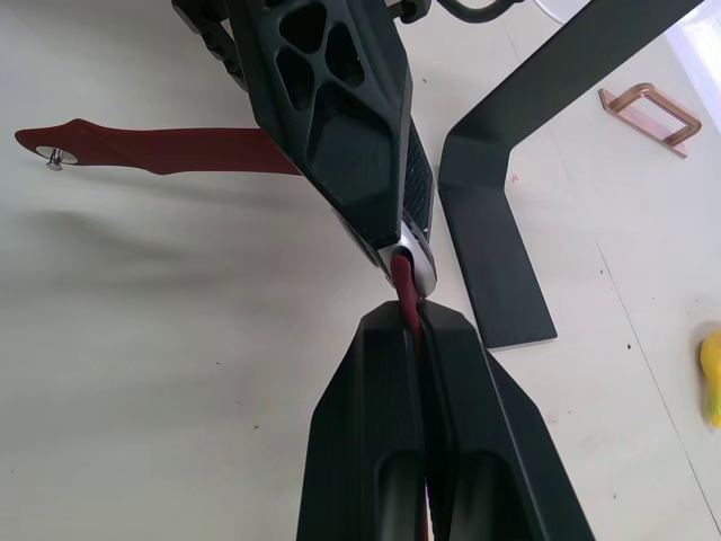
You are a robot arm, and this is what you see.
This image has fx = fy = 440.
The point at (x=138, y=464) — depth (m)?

0.121 meters

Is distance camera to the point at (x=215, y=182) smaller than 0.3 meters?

Yes

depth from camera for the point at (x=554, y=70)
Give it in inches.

7.5 inches

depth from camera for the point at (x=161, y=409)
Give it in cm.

13.0 centimeters

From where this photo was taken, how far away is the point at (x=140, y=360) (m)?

0.133 meters

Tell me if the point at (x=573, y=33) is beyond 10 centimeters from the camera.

Yes

